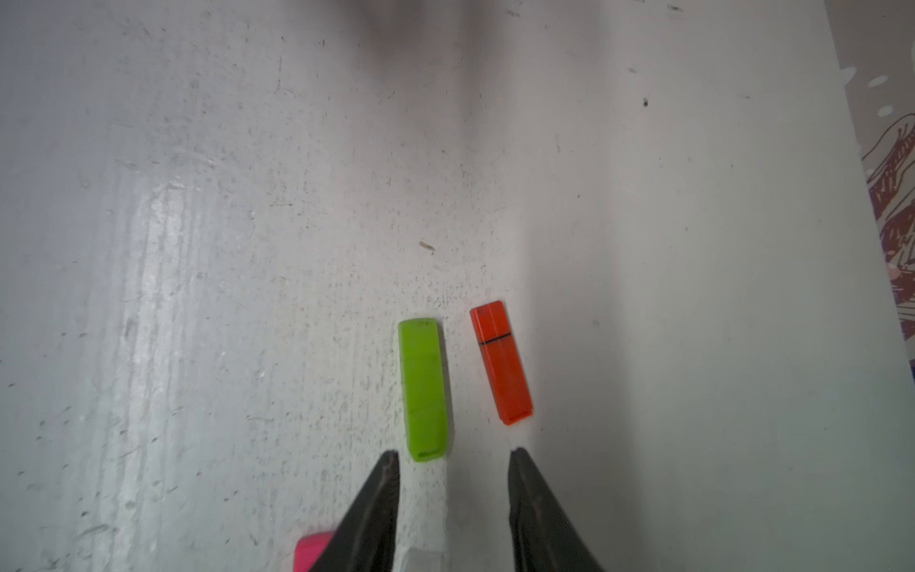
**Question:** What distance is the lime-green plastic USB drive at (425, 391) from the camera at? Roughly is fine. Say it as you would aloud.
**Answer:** fourteen centimetres

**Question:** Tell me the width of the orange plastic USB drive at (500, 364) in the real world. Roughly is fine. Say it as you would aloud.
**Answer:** two centimetres

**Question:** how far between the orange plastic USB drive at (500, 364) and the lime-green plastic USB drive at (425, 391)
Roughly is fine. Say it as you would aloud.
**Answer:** four centimetres

